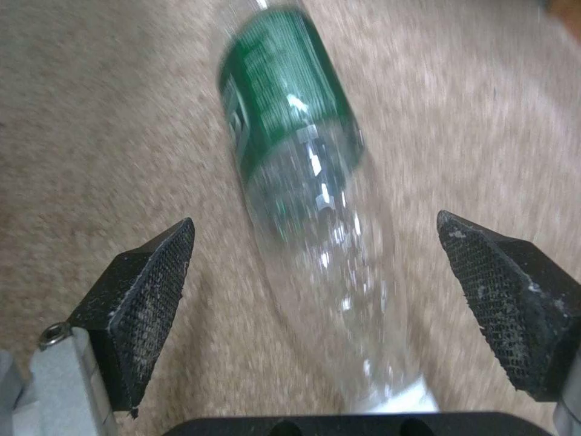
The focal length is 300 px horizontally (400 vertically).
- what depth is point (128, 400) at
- 7.5 cm from the camera.
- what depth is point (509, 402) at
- 15.9 cm from the camera.
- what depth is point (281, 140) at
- 12.2 cm from the camera.
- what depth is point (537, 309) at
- 7.4 cm from the camera.
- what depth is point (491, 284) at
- 9.2 cm from the camera.
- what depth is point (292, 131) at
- 12.1 cm from the camera.
